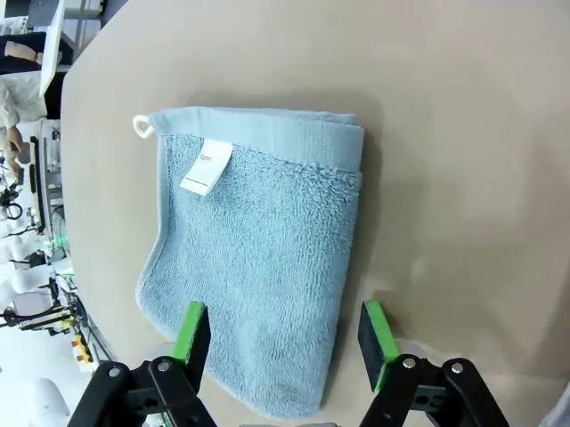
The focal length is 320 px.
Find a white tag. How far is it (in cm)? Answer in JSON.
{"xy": [208, 166], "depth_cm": 18.4}
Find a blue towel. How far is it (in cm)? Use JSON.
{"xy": [258, 249], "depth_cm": 17.1}
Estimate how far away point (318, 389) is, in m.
0.166
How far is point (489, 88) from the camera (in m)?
0.097
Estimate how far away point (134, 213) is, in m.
0.330
